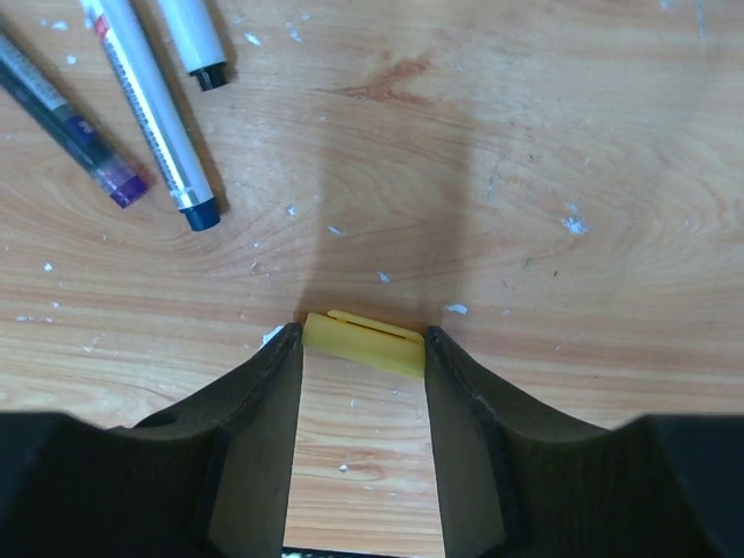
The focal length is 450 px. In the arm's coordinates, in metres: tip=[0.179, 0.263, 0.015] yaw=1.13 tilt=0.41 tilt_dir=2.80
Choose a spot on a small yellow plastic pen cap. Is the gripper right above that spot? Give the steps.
Small yellow plastic pen cap: pixel (370, 343)
Going straight down, the gripper lands at: (349, 335)
Error right in the picture ≈ 0.007 m
Error up in the picture ≈ -0.001 m
Picture right, in the arm's axes = (cos(yaw), sin(yaw)) = (cos(1.13), sin(1.13)) = (0.427, 0.904)
Picture up, in the arm's axes = (-sin(yaw), cos(yaw)) = (-0.904, 0.427)
Move = error right * picture right + error up * picture up = 0.007 * (0.427, 0.904) + (-0.001) * (-0.904, 0.427) = (0.004, 0.006) m
Goal = tip + move = (0.179, 0.263) + (0.004, 0.006) = (0.183, 0.269) m
Length of the move = sqrt(0.004^2 + 0.006^2) = 0.007 m
Lined up (within 0.02 m)? 0.007 < 0.02, so yes
